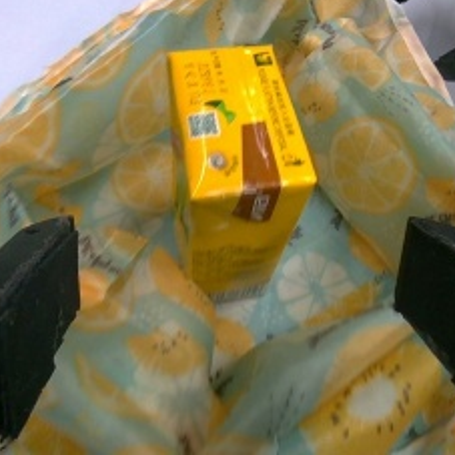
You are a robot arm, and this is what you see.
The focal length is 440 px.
Question: Work out how long the small yellow carton at column 237, row 171 is. [m]
Answer: approximately 0.100 m

Question: Can you tell whether the small yellow carton at column 237, row 171 is broader than 0.02 m?
Answer: yep

